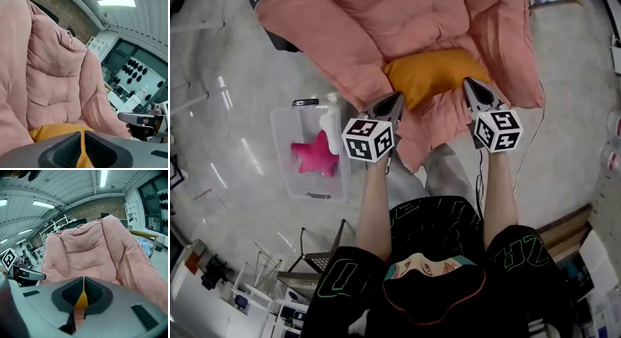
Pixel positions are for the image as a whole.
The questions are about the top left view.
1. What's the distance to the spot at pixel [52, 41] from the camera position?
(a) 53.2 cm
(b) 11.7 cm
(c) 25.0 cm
(c) 25.0 cm
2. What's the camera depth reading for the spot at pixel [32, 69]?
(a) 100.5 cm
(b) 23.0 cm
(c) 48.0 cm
(b) 23.0 cm
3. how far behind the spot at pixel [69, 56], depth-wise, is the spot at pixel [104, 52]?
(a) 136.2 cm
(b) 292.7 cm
(b) 292.7 cm
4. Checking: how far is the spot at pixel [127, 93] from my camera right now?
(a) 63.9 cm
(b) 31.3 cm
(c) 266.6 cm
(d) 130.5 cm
(c) 266.6 cm
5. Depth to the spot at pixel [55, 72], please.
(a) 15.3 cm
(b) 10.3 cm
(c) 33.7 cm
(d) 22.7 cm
(c) 33.7 cm
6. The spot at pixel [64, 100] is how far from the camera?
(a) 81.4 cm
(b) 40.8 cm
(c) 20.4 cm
(b) 40.8 cm
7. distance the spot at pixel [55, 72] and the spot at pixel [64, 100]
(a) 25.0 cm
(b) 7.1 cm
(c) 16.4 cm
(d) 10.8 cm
(c) 16.4 cm
